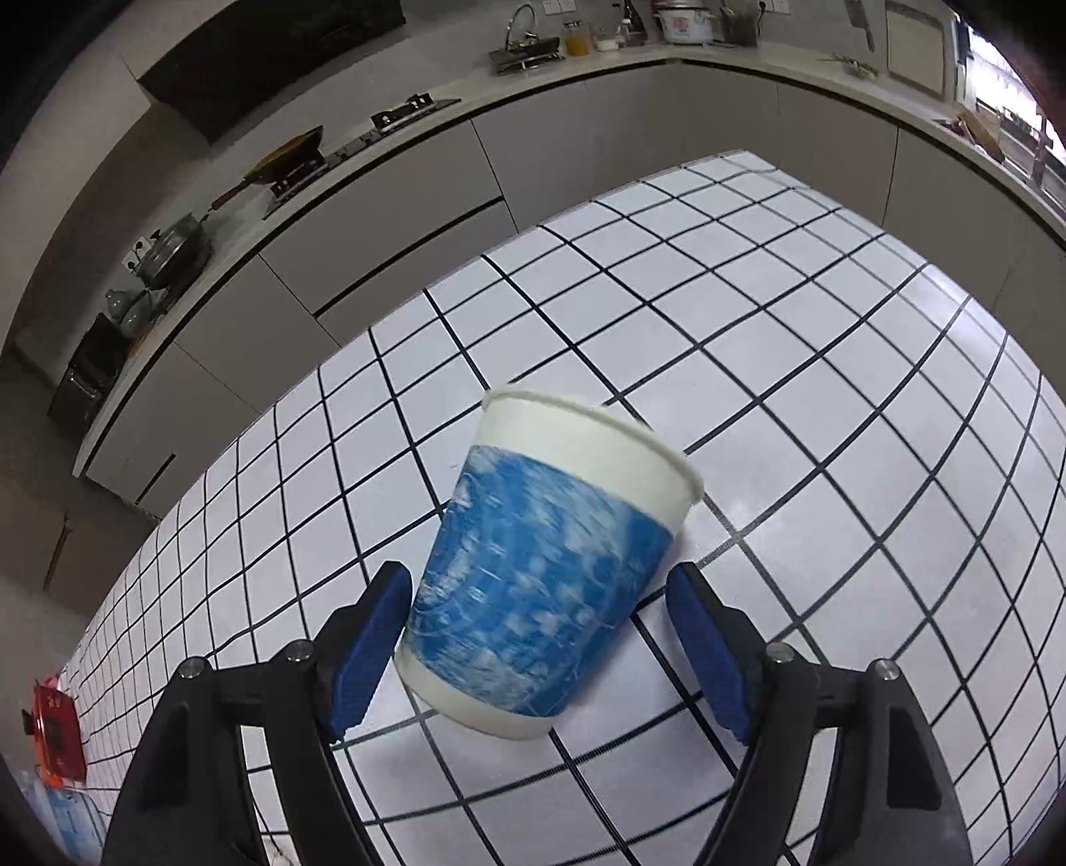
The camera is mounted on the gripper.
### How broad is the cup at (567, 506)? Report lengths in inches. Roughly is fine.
2 in

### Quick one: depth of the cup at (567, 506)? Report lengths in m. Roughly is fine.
0.10 m

